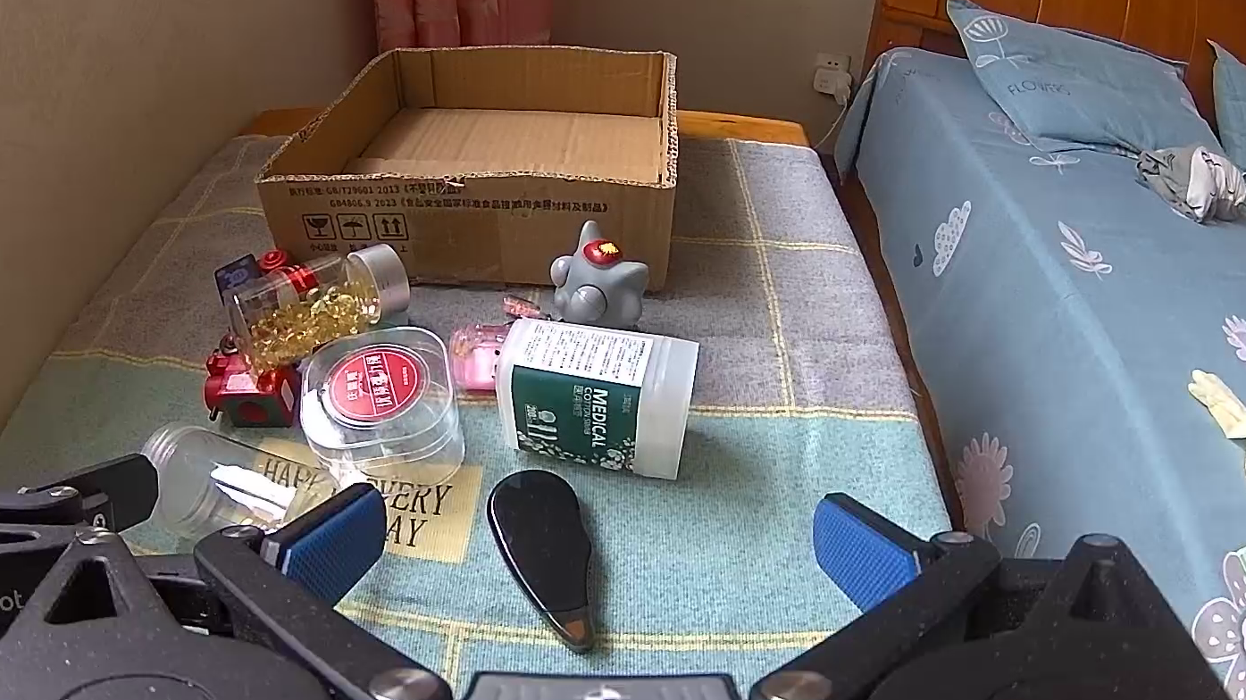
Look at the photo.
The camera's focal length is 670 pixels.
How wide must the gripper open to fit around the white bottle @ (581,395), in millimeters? 81 mm
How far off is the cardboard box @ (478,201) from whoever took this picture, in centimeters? 35.9 cm
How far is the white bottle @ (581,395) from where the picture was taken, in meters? 0.271 m
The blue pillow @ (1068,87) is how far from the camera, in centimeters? 94.2 cm
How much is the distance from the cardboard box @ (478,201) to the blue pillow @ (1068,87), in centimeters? 116.9 cm
